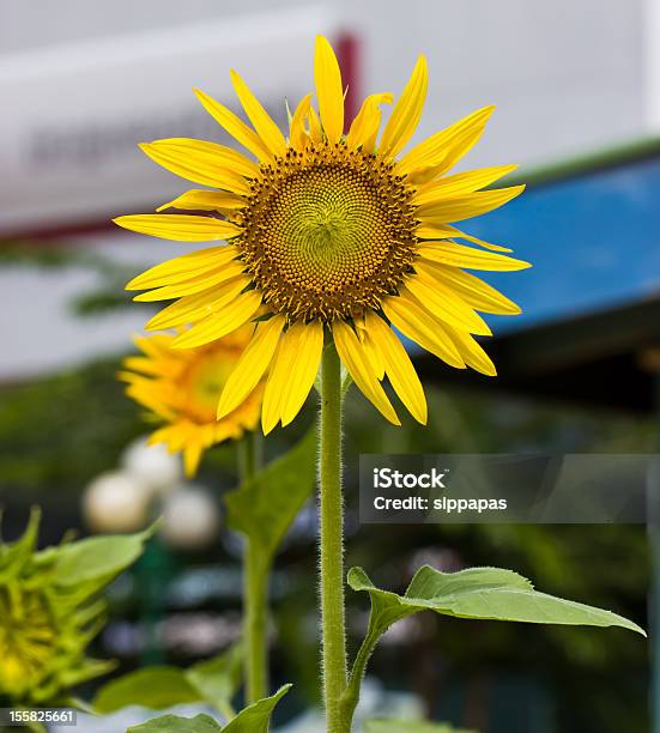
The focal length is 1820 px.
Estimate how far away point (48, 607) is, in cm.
116.5
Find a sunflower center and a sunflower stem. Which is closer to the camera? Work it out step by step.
Sunflower center: at (328, 231), depth: about 98.8 cm
Sunflower stem: at (253, 591), depth: about 125.1 cm
Comparison: 98.8 < 125.1
Closer to the camera: sunflower center
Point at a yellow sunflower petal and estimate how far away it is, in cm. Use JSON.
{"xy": [180, 226], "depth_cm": 99.5}
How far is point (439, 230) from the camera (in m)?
0.982
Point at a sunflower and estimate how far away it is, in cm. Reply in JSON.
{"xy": [327, 246], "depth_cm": 99.0}
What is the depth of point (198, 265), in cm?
98.7
